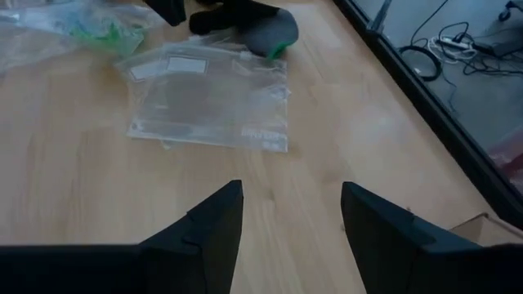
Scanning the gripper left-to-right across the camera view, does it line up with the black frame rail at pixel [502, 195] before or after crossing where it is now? after
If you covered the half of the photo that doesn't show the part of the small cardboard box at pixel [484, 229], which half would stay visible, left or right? right
